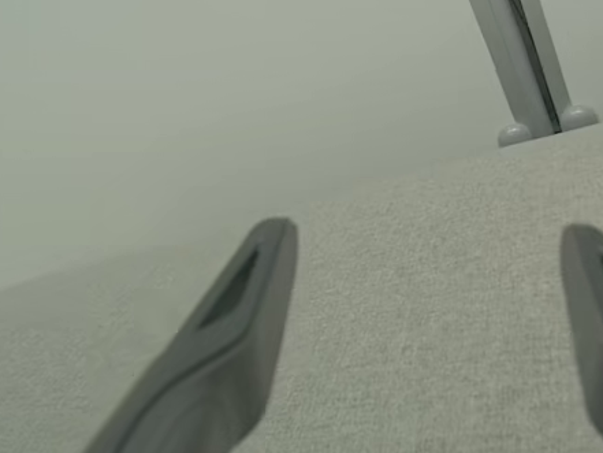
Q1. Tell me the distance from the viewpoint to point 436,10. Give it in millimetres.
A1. 646 millimetres

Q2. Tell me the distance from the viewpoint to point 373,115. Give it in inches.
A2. 29.1 inches

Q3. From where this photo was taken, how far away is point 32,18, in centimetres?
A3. 81.0 centimetres

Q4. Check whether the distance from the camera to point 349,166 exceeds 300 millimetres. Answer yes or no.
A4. yes

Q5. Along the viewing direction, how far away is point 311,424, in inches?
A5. 10.9 inches

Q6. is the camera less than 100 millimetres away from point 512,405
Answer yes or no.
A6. no

